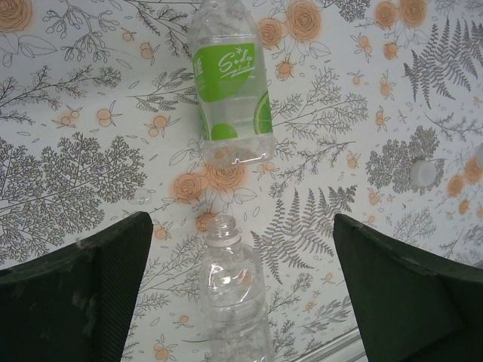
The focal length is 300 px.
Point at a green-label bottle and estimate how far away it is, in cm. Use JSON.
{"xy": [230, 83], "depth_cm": 22.9}
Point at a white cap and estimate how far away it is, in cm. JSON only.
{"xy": [423, 173], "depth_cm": 36.9}
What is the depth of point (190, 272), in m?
0.30
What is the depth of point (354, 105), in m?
0.34
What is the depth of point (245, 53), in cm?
22.9
